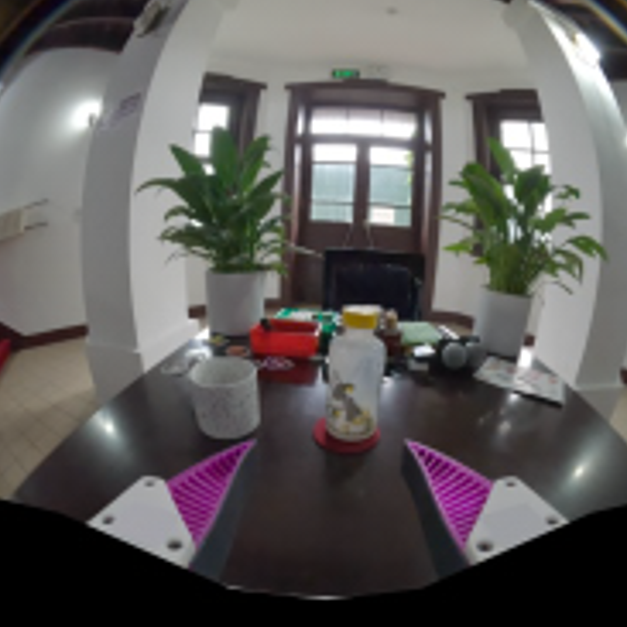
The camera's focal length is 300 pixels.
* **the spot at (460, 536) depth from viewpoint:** 2.5 inches
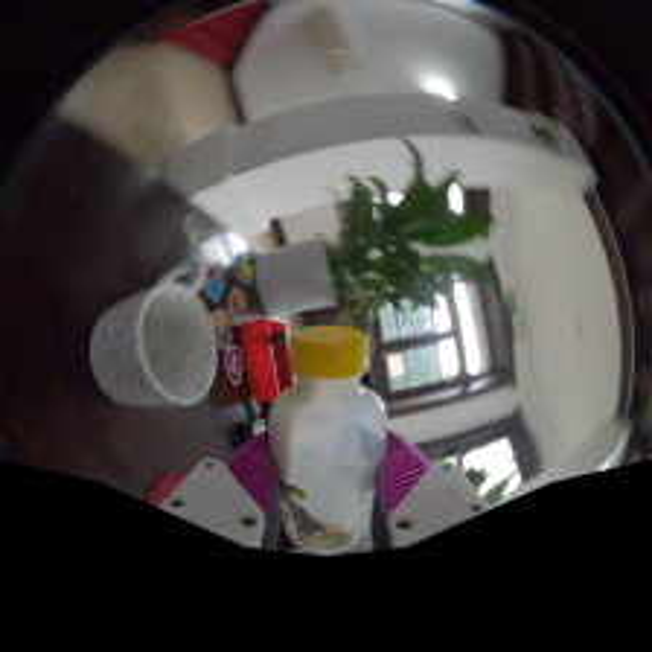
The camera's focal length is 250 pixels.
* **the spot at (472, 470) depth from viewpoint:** 20.5 inches
